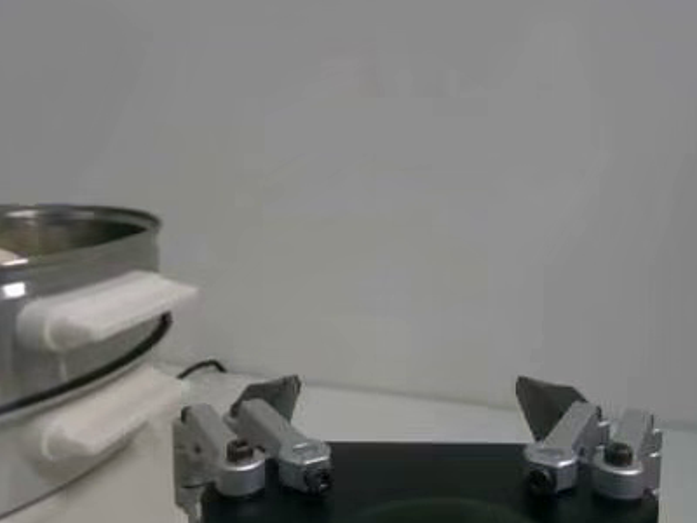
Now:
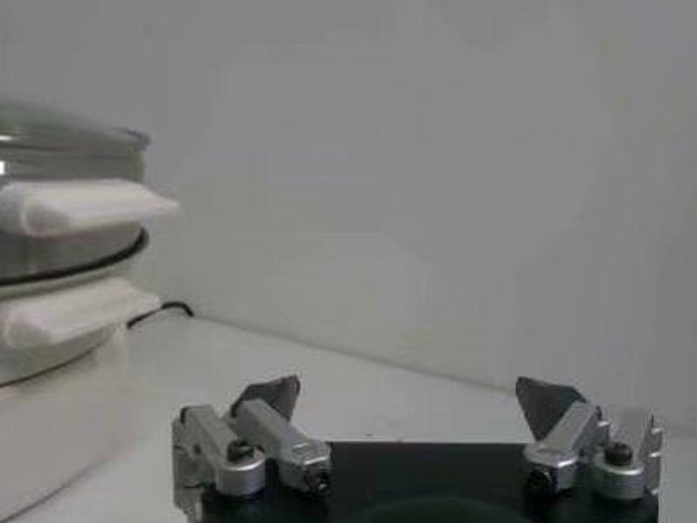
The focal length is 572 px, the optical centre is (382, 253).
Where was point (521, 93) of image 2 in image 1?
[522, 115]
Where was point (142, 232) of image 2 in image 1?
[165, 317]
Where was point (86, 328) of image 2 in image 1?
[121, 431]
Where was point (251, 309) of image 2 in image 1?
[282, 359]
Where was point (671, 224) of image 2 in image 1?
[692, 226]
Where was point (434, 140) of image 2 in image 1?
[441, 172]
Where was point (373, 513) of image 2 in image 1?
on the gripper
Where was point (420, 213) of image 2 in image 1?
[436, 246]
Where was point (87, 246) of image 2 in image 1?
[113, 344]
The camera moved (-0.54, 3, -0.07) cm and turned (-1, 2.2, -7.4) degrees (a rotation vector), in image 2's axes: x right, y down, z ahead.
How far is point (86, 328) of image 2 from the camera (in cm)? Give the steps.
In image 1: (121, 431)
Lens distortion: small
Corrected for the turn = (121, 431) rotated by (1, -2.2, 7.4) degrees = (75, 387)
Parallax in y = 387 − 328 = 59 px
Pixels from centre = 387 − 253 = 134 px
Depth = (focal length × move down − pixels from centre × move ahead) / parallax = (572 × 3 − 134 × (-0.07)) / 59 = (1716 − (-9.38)) / 59 = 1725.38 / 59 = 29.2 cm
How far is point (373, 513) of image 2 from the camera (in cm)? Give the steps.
In image 1: it moves with the camera, so can't triangulate
Depth ≈ 13.2 cm
